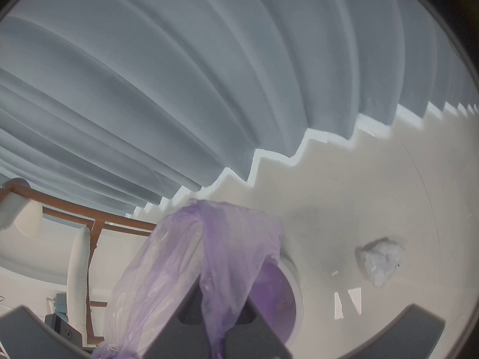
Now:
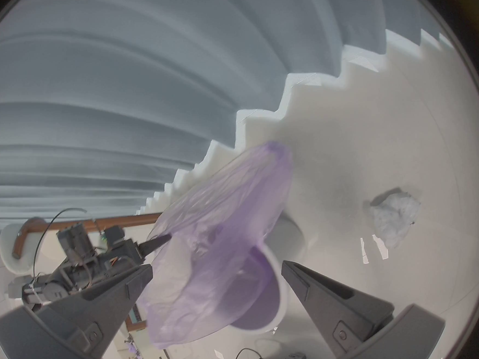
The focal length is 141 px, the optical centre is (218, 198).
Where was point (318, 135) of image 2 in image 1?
[323, 186]
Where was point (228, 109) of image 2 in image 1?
[249, 145]
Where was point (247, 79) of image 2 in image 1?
[280, 125]
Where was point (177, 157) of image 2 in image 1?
[189, 175]
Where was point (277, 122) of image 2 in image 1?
[289, 167]
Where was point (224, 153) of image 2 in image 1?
[233, 184]
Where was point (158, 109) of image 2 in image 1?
[198, 123]
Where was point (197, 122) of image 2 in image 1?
[225, 147]
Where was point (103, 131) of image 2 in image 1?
[133, 123]
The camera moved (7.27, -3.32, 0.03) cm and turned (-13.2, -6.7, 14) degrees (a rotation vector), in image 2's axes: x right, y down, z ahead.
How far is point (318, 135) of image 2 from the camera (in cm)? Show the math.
Match in image 1: (323, 186)
Lens distortion: too large to triangulate
Estimated depth ≈ 31.1 cm
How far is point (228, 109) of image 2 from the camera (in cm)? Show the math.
Match in image 1: (249, 145)
Lens distortion: too large to triangulate
Estimated depth ≈ 42.7 cm
